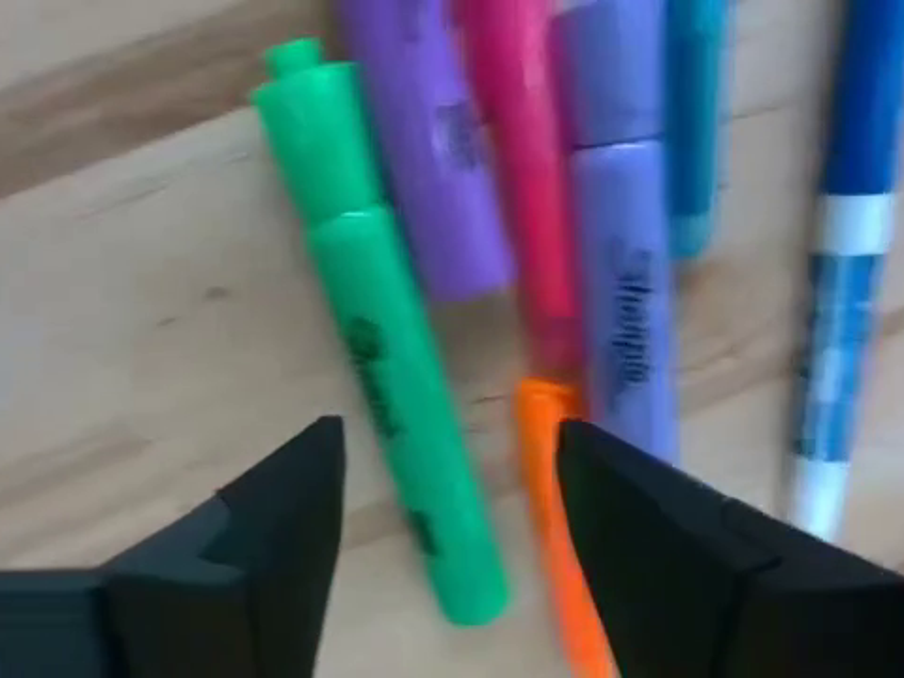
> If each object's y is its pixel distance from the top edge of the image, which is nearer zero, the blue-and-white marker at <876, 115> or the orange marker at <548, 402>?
the blue-and-white marker
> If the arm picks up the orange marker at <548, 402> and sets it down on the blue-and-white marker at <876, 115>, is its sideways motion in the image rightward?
yes
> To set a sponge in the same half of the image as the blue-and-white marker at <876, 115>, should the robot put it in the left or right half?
right
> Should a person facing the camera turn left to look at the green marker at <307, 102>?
no
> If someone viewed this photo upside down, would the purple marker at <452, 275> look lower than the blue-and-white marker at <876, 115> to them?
no
